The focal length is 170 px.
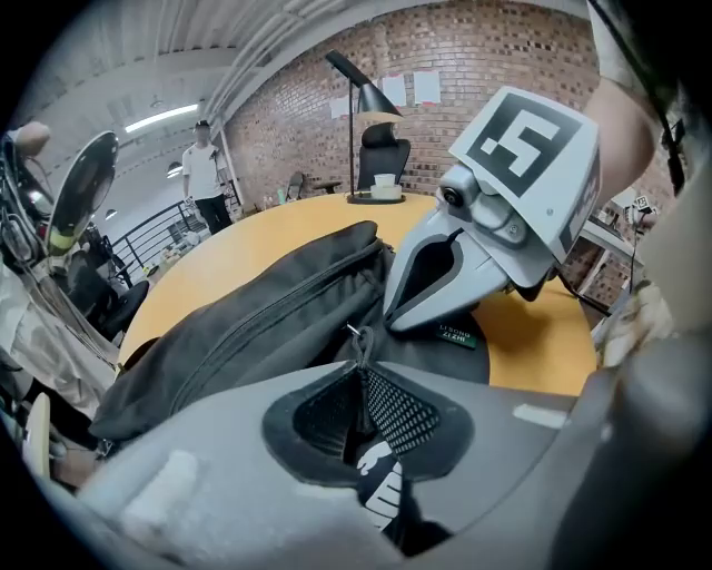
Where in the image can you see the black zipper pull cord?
[357,345]

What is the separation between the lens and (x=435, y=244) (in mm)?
117

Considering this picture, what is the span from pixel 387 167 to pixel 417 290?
1255 millimetres

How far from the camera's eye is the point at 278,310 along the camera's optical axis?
4.56 inches

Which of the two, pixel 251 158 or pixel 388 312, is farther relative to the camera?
pixel 251 158

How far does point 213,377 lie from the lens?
0.089 m

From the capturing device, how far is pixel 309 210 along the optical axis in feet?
1.807

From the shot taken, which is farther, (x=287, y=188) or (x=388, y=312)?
(x=287, y=188)

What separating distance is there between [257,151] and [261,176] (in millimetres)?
479

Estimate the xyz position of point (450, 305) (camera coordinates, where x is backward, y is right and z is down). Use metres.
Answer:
(-0.103, 0.062, 0.017)

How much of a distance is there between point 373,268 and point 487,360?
0.465ft

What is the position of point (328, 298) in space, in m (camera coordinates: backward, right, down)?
(-0.129, -0.022, 0.015)

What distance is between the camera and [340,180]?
1.888 meters

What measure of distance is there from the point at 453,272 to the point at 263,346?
0.142 m

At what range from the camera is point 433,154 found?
1177 mm

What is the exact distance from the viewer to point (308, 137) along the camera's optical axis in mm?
1716

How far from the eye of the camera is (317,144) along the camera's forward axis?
5.641ft

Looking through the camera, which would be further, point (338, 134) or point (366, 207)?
point (338, 134)
